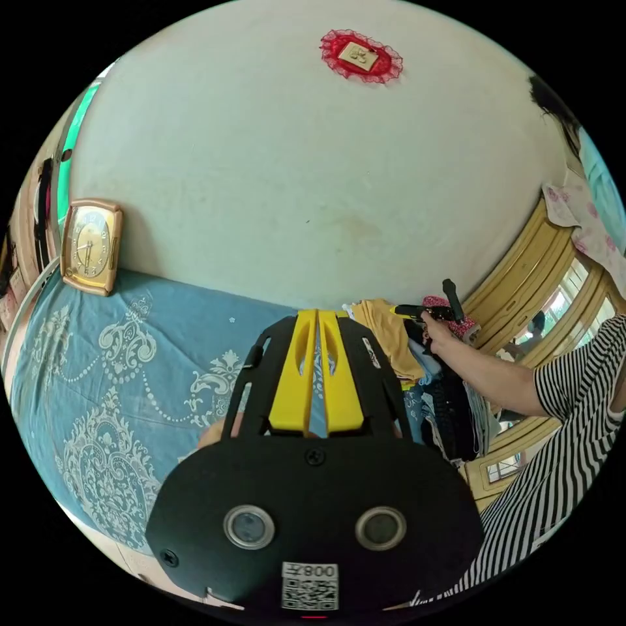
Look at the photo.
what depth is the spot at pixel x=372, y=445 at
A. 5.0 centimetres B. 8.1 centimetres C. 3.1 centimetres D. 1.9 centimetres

A.

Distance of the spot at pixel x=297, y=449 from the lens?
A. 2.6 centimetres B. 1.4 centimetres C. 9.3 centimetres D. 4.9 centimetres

D.

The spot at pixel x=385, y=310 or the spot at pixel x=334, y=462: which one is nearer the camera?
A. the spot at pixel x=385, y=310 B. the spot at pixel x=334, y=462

B.

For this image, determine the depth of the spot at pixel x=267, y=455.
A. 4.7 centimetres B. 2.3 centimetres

A.

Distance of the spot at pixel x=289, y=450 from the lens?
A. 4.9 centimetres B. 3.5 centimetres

A.

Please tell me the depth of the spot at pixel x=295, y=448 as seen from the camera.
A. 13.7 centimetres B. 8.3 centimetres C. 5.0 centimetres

C.

